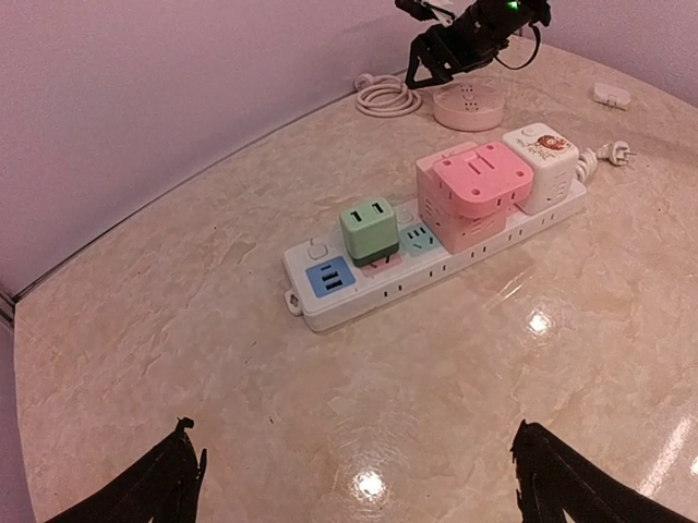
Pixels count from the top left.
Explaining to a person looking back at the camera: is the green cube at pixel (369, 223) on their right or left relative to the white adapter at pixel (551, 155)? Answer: Right
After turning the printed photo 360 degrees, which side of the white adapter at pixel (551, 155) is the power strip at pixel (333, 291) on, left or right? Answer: Left
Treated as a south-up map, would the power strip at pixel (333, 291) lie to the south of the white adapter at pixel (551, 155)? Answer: No
